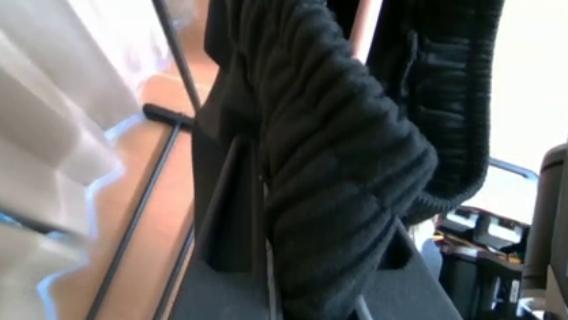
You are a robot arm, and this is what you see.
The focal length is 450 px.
### From where this photo was taken, how far away is the spot at pixel (x=478, y=243) in mm? Digits only.
1077

### how far away is the spot at pixel (x=165, y=198) from the camera in this shot
Answer in mm. Digits only.
1267

### What depth does the camera see the spot at pixel (x=139, y=256) at in mm? Digits only.
1212

### What's farther from the viewpoint: the spot at pixel (x=98, y=71) or the spot at pixel (x=30, y=33)?
spot at pixel (x=98, y=71)

